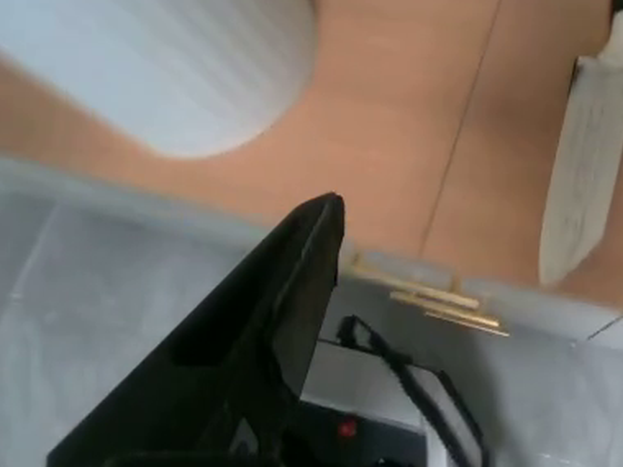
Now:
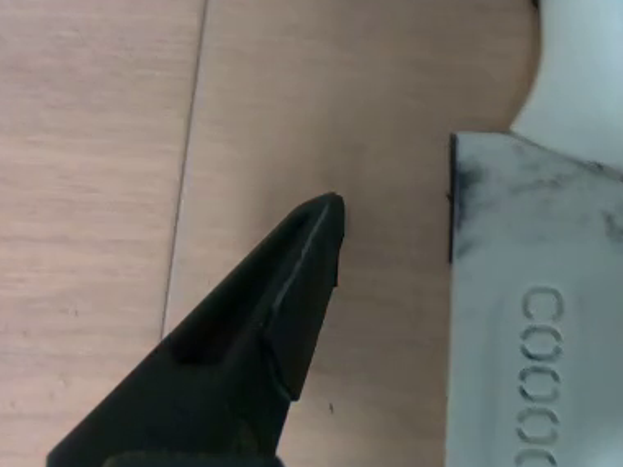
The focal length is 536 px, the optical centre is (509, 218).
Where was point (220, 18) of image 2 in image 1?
[498, 19]
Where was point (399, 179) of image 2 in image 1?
[555, 75]
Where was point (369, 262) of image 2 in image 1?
[542, 99]
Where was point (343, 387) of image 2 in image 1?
[529, 134]
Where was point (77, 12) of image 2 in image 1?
[450, 14]
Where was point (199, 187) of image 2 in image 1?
[487, 71]
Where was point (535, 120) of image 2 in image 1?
[605, 57]
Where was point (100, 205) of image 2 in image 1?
[454, 73]
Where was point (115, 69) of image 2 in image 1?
[461, 33]
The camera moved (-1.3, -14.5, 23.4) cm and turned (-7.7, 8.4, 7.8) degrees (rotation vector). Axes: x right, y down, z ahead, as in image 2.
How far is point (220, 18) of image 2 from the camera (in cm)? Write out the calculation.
Match in image 1: (498, 19)
Lens distortion: small
Without the rotation = (498, 19) rotated by (7.7, -8.4, -7.8) degrees = (381, -63)
Disparity in x = 381 - 220 = 161 px
Pixels from centre = 381 - 509 = -128 px
Depth = (focal length · move right - pixels from centre · move ahead) / disparity = (536 · (-1.3) - (-128) · 23.4) / 161 = (-696.8 - (-2995.2)) / 161 = 2298.4 / 161 = 14.3 cm
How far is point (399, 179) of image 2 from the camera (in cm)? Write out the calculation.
Match in image 1: (555, 75)
Lens distortion: small
Without the rotation = (555, 75) rotated by (7.7, -8.4, -7.8) degrees = (451, -5)
Disparity in y = -5 - 179 = -184 px
Pixels from centre = -5 - 218 = -223 px
Depth = (focal length · move down - pixels from centre · move ahead) / disparity = (536 · (-14.5) - (-223) · 23.4) / (-184) = (-7772 - (-5218.2)) / (-184) = -2553.8 / (-184) = 13.9 cm
